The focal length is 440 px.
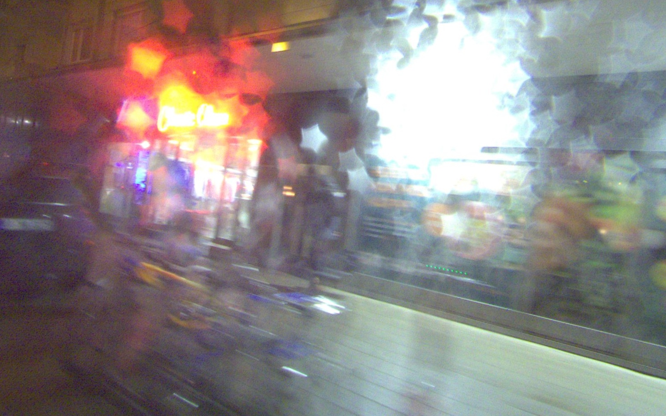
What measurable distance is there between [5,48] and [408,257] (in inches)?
744

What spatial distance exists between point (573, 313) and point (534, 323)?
0.48m

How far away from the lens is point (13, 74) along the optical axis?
45.4 feet

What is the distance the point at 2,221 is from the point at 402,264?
5.14m

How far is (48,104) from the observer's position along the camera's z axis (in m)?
15.5

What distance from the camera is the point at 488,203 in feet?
20.6

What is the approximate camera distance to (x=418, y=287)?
22.1ft

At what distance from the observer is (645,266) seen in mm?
5107

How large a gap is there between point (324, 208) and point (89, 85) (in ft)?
27.2

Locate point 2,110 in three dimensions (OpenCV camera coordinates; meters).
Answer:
(-13.53, -3.82, 18.38)

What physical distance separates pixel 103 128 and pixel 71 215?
900 centimetres

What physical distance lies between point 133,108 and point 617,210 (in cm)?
1166

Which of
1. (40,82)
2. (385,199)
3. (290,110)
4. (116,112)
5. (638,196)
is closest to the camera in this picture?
(638,196)

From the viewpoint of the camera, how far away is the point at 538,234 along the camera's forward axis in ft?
19.2

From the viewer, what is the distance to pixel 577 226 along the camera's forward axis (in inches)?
220

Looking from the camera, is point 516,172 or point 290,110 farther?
point 290,110

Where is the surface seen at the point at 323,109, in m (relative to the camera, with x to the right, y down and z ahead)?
(-0.18, -1.75, 8.27)

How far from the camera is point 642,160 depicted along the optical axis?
5227 millimetres

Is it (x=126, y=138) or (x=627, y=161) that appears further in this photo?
(x=126, y=138)

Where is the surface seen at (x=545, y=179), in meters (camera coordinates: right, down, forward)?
(2.81, -0.36, 5.85)

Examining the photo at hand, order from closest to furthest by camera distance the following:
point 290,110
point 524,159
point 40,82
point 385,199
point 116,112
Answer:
point 524,159 → point 385,199 → point 290,110 → point 40,82 → point 116,112

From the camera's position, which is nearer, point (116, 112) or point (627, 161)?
point (627, 161)

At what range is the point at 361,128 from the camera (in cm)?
766
